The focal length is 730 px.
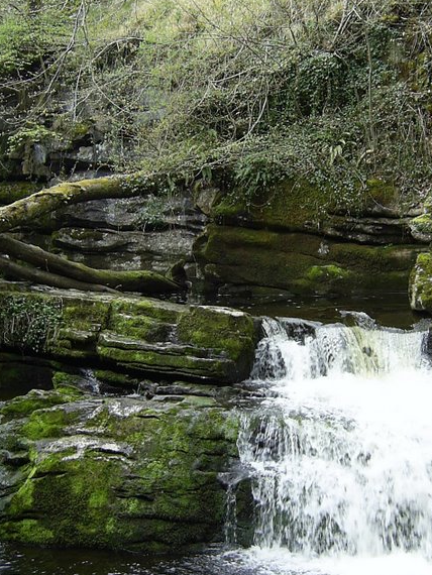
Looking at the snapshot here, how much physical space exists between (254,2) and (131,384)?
8003 millimetres

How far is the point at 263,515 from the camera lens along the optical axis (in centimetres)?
653

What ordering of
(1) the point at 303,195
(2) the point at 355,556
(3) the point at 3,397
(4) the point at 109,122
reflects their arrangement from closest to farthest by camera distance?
(2) the point at 355,556, (3) the point at 3,397, (1) the point at 303,195, (4) the point at 109,122

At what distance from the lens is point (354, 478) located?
21.8 ft

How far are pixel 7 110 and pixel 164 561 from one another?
10097mm

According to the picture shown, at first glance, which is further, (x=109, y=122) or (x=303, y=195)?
(x=109, y=122)

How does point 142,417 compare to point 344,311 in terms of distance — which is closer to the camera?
point 142,417

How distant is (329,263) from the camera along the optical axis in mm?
10878

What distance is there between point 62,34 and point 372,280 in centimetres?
814

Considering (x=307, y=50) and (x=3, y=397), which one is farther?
(x=307, y=50)

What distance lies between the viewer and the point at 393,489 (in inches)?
257

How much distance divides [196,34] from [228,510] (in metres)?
8.44

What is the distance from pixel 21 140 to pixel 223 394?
27.4 feet

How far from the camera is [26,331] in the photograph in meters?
8.74

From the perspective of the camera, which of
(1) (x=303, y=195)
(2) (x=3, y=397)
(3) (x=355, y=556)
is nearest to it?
(3) (x=355, y=556)

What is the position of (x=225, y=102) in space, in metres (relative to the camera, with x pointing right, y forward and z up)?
(0.16, 12.21, 3.14)

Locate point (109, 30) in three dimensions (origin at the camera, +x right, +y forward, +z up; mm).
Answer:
(-2224, 15123, 5377)

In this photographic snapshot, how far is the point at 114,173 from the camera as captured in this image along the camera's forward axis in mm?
13233

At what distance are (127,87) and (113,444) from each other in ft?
27.7

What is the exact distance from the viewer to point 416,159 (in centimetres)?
1093

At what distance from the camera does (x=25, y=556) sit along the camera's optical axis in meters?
6.39

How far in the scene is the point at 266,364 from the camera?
8695mm

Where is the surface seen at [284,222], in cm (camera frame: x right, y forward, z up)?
(106, 1121, 101)
